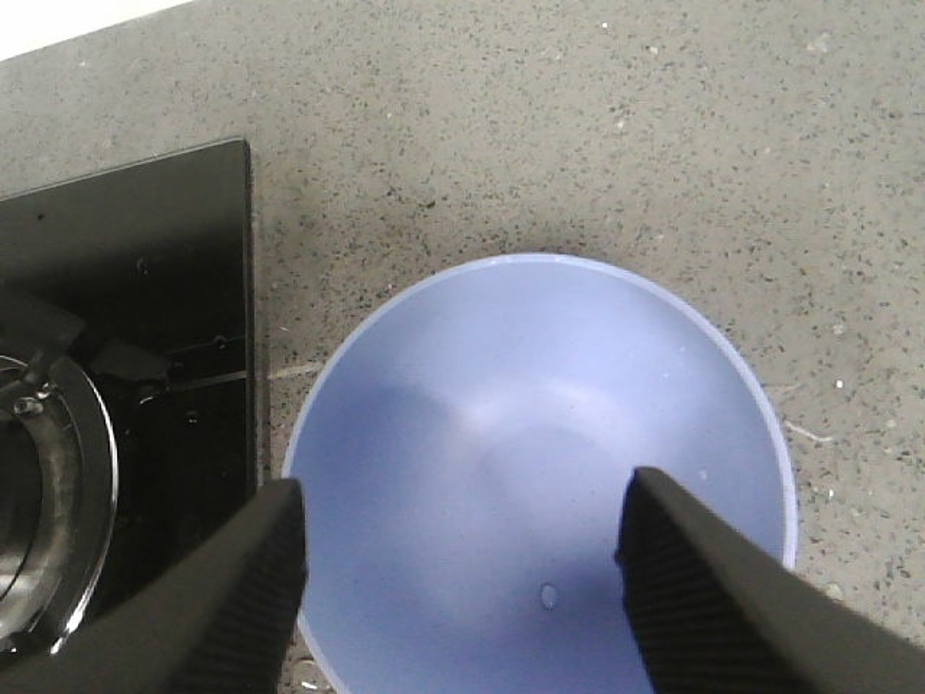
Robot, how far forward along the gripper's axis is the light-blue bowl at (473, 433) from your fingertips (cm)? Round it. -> about 15 centimeters
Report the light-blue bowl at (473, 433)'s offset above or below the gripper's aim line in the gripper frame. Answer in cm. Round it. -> 7 centimeters down
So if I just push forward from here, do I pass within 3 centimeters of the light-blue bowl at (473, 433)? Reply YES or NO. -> NO
